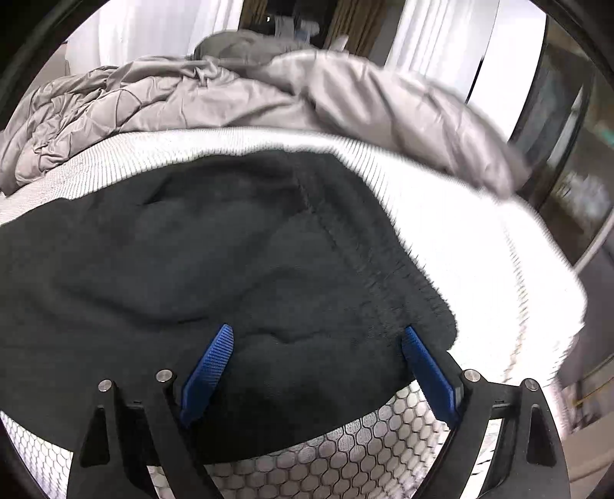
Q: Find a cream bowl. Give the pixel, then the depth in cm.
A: The camera can't see the cream bowl from here.
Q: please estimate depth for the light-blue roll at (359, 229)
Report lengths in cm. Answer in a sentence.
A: I can't find the light-blue roll in this picture.
